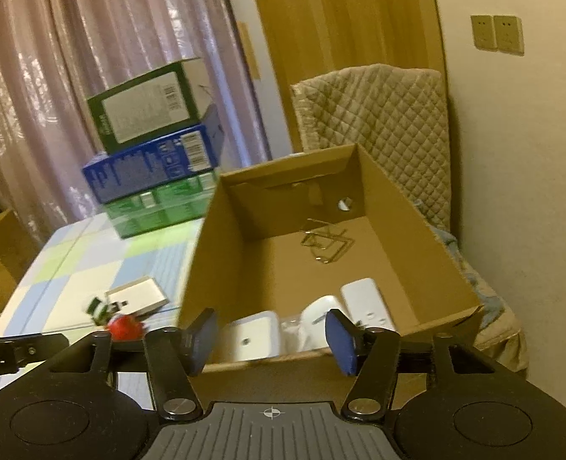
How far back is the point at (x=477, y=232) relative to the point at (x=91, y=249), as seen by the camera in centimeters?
Approximately 20.5cm
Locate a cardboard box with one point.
(x=411, y=218)
